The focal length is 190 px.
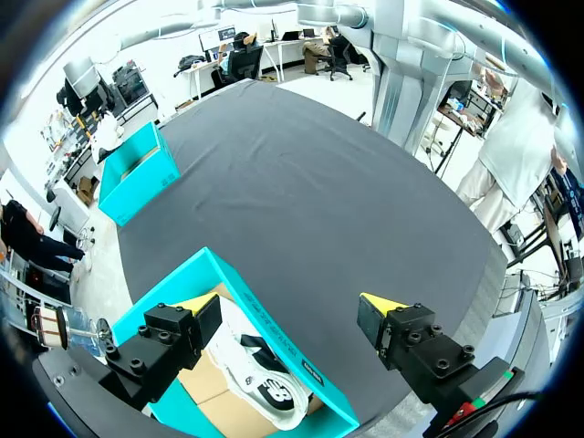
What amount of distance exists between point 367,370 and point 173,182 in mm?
761

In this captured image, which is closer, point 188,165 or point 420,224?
point 420,224

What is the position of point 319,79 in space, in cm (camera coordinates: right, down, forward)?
(49.8, -245.4, 259.1)

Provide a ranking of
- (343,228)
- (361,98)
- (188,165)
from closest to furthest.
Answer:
(343,228)
(188,165)
(361,98)

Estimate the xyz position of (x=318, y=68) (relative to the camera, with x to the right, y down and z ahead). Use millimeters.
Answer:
(557, -3049, 2862)

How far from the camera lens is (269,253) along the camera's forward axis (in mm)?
425

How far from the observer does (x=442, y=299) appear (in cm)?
32.8

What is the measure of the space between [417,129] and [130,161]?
1.431 m

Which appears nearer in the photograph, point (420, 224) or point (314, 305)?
point (314, 305)

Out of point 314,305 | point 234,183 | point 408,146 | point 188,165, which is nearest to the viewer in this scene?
point 314,305

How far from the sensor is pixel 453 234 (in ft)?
1.315

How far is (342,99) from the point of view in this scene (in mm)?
2157

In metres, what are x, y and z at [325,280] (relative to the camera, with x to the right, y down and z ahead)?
(0.072, 0.119, 0.386)

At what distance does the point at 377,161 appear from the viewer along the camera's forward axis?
21.07 inches

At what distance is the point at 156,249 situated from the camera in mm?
450

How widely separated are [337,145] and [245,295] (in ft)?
1.703

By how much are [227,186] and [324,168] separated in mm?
283

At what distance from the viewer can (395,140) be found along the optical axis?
2.799 feet

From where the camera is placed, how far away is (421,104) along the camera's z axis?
0.617m

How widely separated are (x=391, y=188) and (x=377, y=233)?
6.12 inches

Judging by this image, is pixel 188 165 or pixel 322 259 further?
pixel 188 165

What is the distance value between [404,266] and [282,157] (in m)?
0.457

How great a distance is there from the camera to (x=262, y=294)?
382 millimetres
